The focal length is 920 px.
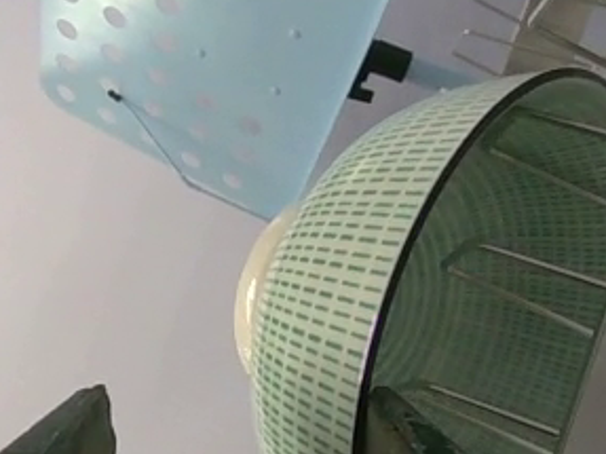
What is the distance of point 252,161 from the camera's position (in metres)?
0.767

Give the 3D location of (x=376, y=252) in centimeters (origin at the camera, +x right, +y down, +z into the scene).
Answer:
(1.1, 0.4, 14.2)

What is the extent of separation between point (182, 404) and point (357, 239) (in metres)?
0.793

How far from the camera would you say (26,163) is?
3.046 ft

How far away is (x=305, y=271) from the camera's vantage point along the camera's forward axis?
0.512 feet

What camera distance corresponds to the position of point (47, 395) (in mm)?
910

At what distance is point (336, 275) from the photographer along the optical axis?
0.488 ft

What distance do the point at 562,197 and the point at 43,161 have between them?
0.806m

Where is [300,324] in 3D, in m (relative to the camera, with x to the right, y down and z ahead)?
(-0.001, 0.017, 0.154)

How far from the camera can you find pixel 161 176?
3.040 ft

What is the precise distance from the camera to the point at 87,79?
2.571ft

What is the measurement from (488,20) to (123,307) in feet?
1.548

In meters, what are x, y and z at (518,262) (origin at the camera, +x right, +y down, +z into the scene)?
(0.045, 0.008, 0.194)

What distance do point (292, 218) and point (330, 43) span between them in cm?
46.6

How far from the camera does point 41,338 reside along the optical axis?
0.914 m

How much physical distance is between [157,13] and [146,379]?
38.8 centimetres

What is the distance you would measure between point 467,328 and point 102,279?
764 mm

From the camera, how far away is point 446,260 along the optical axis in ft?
0.633
